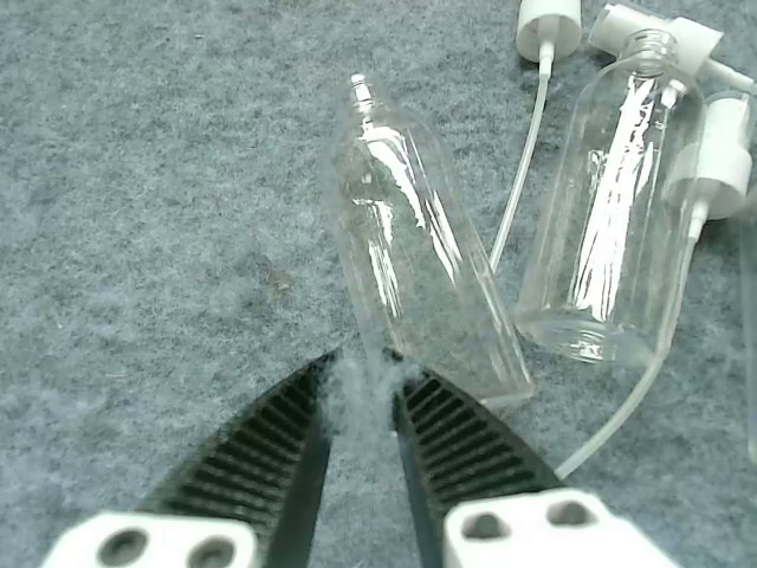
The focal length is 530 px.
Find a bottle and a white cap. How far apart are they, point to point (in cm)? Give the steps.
Bottle: at (606, 272), depth ≈ 15.7 cm
White cap: at (619, 20), depth ≈ 19.6 cm
Gap across the image ≈ 9.6 cm
Depth gap = 19.6 − 15.7 = 3.9 cm
Total distance = √(gap across the image² + depth gap²) = √(9.6² + 3.9²) = 10.4 cm
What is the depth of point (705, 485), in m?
0.161
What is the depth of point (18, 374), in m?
0.171
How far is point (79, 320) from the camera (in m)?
0.176
